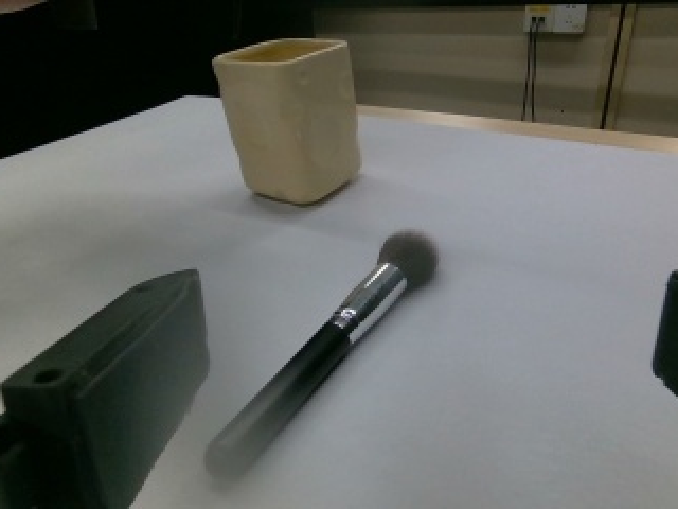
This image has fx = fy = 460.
the cup how wide
Looks like 9.7 centimetres.
How far does the camera sit from the cup?
Around 30.3 centimetres.
